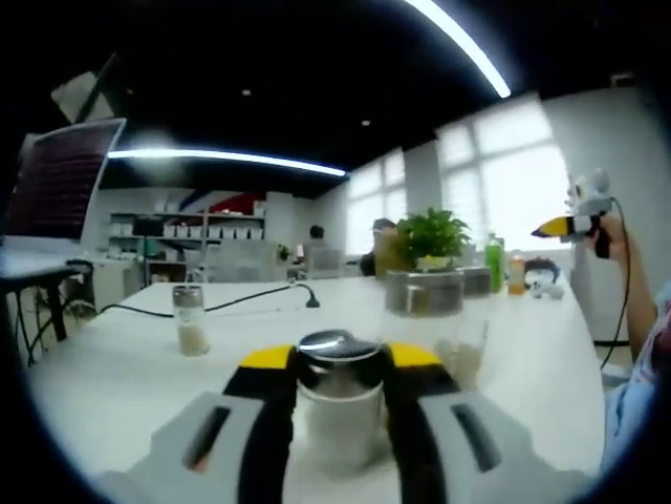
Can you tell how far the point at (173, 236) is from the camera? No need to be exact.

Close to 3.74m.

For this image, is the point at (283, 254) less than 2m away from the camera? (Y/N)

N

